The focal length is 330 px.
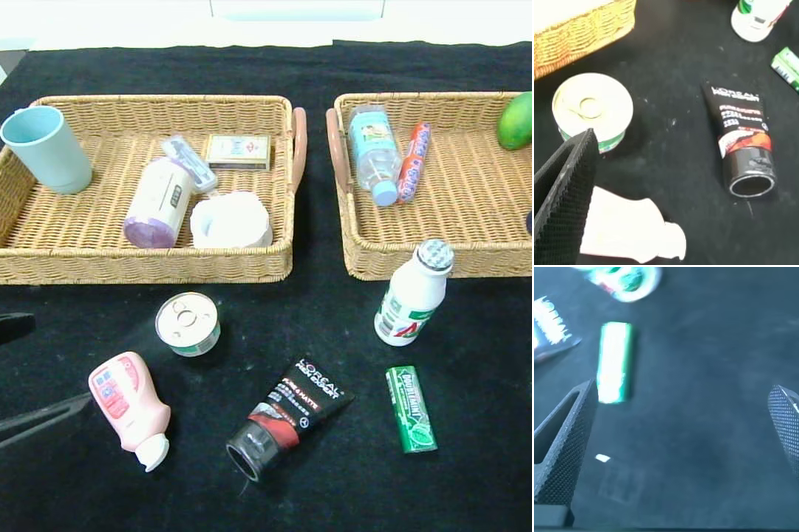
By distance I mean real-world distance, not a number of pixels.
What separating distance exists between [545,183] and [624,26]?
28.8 cm

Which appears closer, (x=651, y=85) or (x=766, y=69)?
(x=651, y=85)

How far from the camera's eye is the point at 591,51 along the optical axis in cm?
34.7

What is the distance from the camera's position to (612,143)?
0.29 meters

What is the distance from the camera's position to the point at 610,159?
11.90 inches

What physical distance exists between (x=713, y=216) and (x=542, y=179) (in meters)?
0.23

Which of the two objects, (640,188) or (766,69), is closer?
(640,188)

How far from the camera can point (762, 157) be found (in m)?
0.28

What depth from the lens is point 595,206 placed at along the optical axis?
0.828ft

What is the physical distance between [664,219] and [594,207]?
2.66 inches

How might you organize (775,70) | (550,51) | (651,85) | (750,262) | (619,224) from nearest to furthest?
(619,224) < (750,262) < (550,51) < (651,85) < (775,70)

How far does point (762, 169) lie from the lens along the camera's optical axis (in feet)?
0.91

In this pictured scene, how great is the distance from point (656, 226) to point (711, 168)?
0.289 feet

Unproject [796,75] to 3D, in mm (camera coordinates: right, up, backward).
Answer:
(155, 68, -378)

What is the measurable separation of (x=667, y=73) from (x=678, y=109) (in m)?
0.04

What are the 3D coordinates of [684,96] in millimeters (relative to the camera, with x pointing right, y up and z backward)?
(20, 38, -350)

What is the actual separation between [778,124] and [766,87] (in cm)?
4.9

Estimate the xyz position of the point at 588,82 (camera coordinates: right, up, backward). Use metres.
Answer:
(-0.067, 0.042, -0.290)

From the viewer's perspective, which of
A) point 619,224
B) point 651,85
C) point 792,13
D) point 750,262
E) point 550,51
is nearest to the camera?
point 619,224

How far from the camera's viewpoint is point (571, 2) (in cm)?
32.5

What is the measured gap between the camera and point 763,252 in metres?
0.29

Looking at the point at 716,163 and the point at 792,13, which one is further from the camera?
the point at 792,13

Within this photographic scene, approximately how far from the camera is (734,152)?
0.957 ft
